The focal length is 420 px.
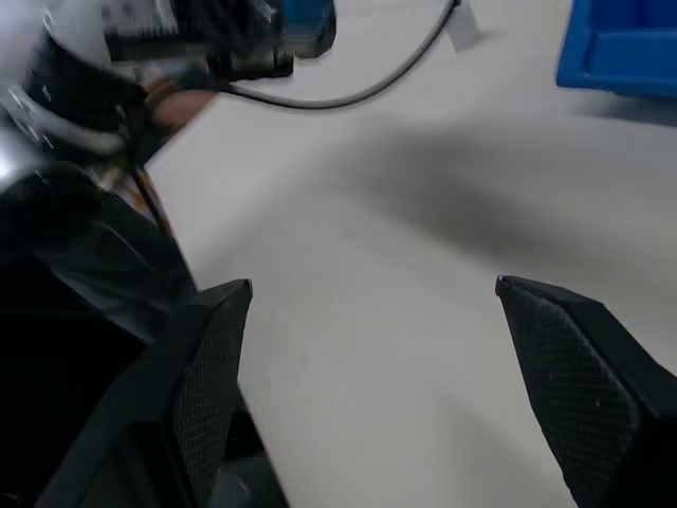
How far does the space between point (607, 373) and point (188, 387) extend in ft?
0.209

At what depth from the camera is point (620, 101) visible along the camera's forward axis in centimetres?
24.2

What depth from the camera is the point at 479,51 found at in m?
0.341

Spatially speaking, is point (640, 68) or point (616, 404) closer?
point (616, 404)

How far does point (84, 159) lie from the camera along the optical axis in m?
0.270

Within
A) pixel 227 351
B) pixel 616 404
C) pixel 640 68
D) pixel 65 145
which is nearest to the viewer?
pixel 616 404

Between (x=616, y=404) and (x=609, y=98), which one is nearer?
(x=616, y=404)

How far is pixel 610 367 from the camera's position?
63mm

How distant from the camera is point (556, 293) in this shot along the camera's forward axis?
0.082m

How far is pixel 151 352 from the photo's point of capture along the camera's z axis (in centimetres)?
6.7

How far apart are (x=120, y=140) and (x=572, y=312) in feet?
0.931

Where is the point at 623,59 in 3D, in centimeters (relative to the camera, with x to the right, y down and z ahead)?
(14.0, -9.3, 19.9)

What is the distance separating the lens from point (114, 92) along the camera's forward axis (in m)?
0.253

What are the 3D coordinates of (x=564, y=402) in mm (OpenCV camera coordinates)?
(41, 27, 74)

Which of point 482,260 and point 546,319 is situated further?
point 482,260

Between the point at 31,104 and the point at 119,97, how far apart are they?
52mm

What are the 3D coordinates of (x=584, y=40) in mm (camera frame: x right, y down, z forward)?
(128, -109, 211)

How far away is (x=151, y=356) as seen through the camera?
2.61 inches

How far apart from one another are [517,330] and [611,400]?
0.113 feet

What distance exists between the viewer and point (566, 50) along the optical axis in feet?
0.715

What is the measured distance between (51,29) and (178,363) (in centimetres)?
25.6

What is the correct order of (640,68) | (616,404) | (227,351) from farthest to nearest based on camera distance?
1. (640,68)
2. (227,351)
3. (616,404)

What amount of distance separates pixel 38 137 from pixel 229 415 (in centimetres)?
26.5
